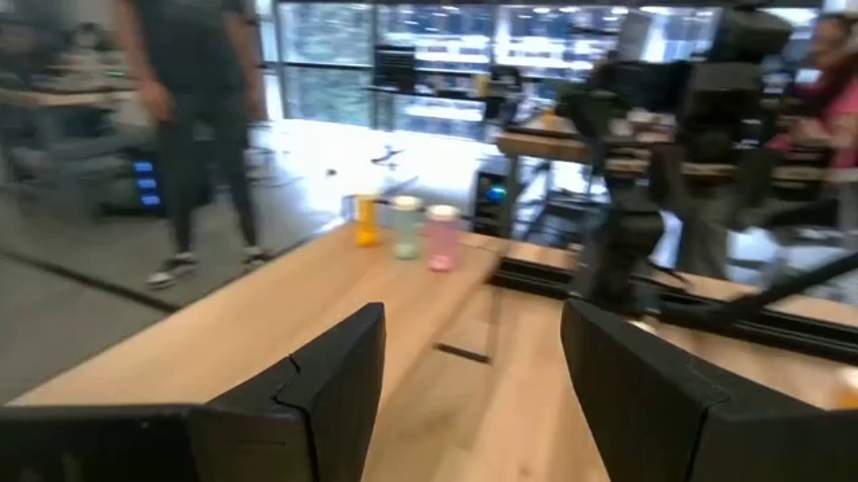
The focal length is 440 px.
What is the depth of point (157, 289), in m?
2.212
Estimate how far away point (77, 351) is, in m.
1.760
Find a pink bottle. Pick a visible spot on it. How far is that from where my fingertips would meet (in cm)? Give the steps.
Where the fingertips would meet: at (473, 321), depth ~ 11.0 cm
Pink bottle: at (443, 214), depth ~ 41.2 cm
Forward = object depth - fingertip depth = 41.2 - 11.0 = 30.2 cm
Right of the fingertips ~ -0.1 cm
Down from the fingertips ~ -4.8 cm
Straight-line distance = sqrt(forward**2 + right**2 + down**2) = sqrt(30.2**2 + (-0.1)**2 + (-4.8)**2) = 30.6 cm
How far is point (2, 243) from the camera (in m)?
2.624
